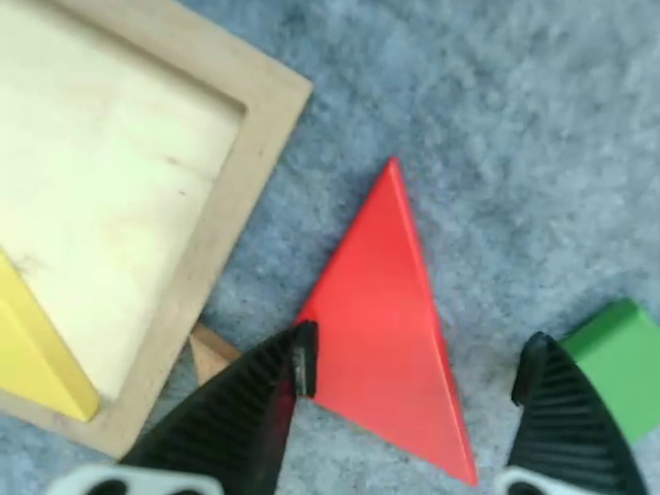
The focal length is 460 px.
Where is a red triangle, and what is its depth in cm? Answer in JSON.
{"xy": [384, 371], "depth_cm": 11.6}
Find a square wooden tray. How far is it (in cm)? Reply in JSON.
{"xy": [179, 43], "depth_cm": 8.1}
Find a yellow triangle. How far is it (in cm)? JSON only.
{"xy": [39, 370], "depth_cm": 11.7}
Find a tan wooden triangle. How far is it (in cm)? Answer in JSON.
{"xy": [213, 355], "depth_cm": 11.5}
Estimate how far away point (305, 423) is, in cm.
13.3
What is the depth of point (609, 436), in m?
0.08
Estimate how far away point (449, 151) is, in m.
0.09
